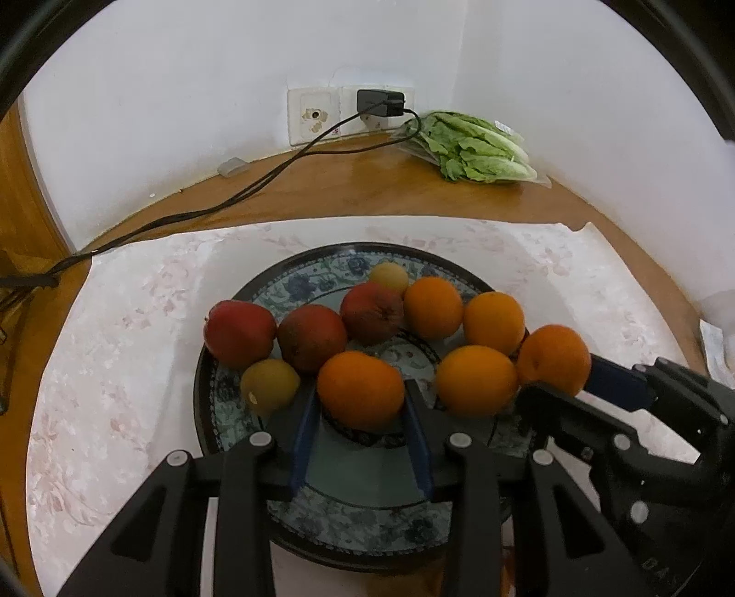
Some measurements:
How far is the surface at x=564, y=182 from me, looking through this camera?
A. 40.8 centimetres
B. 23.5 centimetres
A. 40.8 centimetres
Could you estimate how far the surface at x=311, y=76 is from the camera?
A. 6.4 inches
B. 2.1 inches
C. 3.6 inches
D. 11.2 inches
D. 11.2 inches
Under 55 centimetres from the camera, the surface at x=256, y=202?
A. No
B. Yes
B. Yes
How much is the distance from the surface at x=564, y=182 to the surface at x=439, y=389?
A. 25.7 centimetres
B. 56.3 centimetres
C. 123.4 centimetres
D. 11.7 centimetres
B. 56.3 centimetres
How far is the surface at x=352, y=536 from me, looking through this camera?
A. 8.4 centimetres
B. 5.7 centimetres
A. 8.4 centimetres
